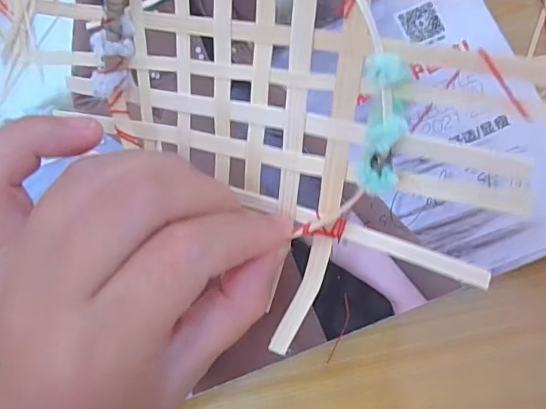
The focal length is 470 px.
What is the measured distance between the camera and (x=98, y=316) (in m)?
0.12

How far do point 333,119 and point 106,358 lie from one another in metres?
0.10

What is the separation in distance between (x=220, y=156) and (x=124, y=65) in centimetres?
4.5

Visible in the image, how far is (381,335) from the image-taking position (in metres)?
0.23

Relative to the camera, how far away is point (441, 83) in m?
0.26

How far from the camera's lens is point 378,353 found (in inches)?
8.96

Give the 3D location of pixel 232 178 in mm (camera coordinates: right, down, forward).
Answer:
(-15, -8, 172)

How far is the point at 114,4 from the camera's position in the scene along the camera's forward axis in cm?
15.8

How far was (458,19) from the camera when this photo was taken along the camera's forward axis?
0.869ft

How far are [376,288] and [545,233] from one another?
8.4 centimetres

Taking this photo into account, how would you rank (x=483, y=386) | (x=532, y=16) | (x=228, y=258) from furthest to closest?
(x=532, y=16) → (x=483, y=386) → (x=228, y=258)

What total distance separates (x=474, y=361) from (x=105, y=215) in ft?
0.62

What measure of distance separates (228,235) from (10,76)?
0.715 feet

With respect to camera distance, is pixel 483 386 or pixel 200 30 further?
pixel 483 386

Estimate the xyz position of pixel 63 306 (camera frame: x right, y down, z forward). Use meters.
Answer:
(-0.056, 0.028, 0.122)

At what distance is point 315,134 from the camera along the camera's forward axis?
0.15 meters

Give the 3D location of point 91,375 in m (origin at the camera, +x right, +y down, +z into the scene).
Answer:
(-0.049, 0.047, 0.121)

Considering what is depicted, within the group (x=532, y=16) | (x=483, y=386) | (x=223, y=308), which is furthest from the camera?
(x=532, y=16)

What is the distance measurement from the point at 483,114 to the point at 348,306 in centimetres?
12.1

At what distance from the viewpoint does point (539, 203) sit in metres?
0.23

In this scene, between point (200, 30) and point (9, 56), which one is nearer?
point (200, 30)

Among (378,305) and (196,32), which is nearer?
(196,32)

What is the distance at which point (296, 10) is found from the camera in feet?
0.46
